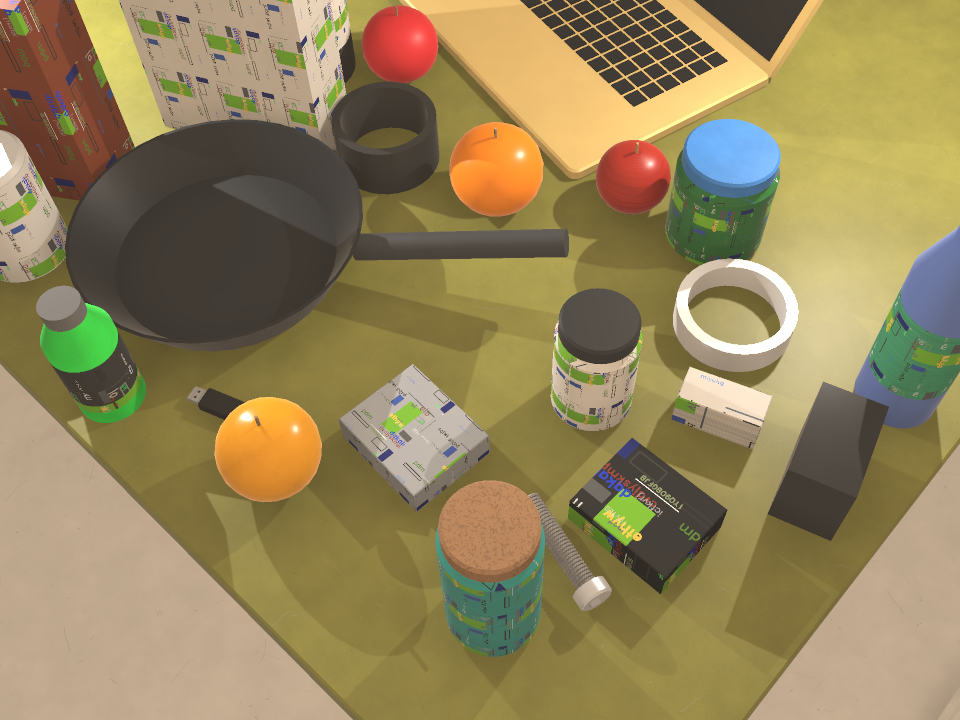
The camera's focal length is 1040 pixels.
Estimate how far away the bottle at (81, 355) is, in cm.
72.2
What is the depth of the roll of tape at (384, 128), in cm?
96.5
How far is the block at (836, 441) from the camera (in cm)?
71.5
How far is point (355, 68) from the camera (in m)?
1.015
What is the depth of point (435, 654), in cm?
68.8
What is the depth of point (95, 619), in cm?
142.1
